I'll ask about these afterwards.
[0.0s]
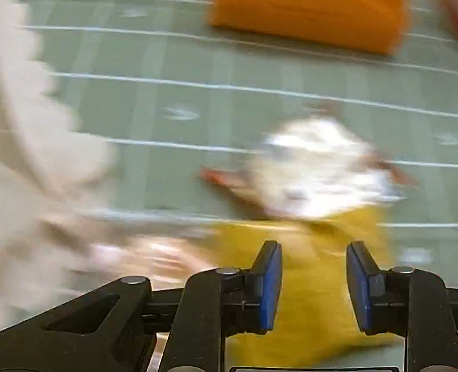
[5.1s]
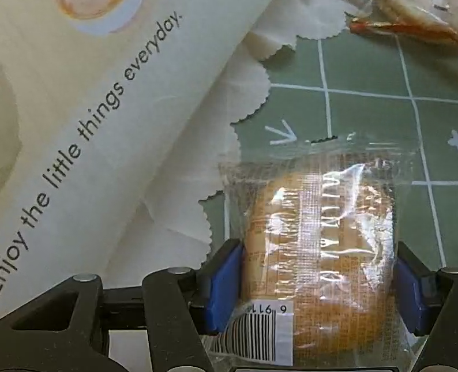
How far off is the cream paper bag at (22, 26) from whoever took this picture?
Approximately 10.8 cm.
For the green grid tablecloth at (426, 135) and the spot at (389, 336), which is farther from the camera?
The green grid tablecloth at (426, 135).
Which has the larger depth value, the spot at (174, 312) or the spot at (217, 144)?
The spot at (217, 144).
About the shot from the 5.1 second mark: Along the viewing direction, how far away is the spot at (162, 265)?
Approximately 17.0 cm.
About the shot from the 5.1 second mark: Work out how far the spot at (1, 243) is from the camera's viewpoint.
Approximately 11.6 cm.
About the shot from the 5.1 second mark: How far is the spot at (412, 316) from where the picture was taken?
Approximately 9.7 cm.
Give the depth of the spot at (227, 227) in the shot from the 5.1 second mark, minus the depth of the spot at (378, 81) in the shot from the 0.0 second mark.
-13.0 cm.
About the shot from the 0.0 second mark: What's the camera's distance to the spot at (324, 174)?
Approximately 24.5 cm.
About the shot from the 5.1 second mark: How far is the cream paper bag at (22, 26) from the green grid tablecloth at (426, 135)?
Approximately 19.2 cm.
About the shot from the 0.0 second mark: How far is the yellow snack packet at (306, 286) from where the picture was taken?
Approximately 19.4 cm.
